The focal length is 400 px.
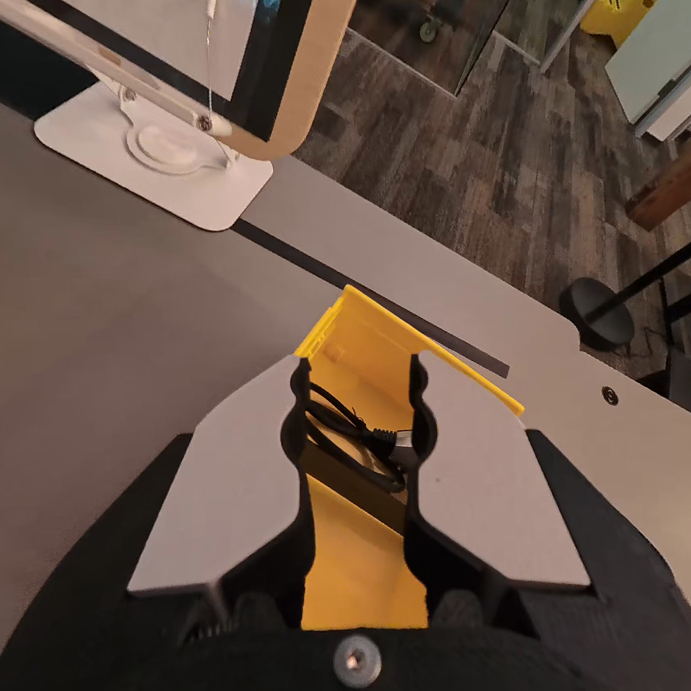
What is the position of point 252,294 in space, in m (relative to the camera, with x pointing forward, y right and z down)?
(0.466, -0.105, -0.053)

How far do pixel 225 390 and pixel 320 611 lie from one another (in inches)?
8.67

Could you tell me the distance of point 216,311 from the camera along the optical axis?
1.448ft

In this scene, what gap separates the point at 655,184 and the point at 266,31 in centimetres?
294.3

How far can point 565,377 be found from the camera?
1.911 feet

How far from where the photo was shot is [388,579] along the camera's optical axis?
35.3cm

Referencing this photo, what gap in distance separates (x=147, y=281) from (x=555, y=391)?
53.9 centimetres

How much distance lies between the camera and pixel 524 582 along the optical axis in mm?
58

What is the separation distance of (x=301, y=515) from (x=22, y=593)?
1.093ft

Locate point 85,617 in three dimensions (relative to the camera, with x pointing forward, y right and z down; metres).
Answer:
(0.057, -0.038, 0.040)

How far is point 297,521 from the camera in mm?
71

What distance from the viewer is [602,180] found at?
2714mm

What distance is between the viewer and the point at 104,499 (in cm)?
32.0

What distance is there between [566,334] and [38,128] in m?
0.737

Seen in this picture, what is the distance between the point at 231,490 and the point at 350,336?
0.345m

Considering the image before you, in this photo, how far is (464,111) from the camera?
249.4cm

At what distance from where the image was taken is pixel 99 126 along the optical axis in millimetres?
507

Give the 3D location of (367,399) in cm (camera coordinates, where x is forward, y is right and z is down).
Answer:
(44.5, 2.5, 6.4)
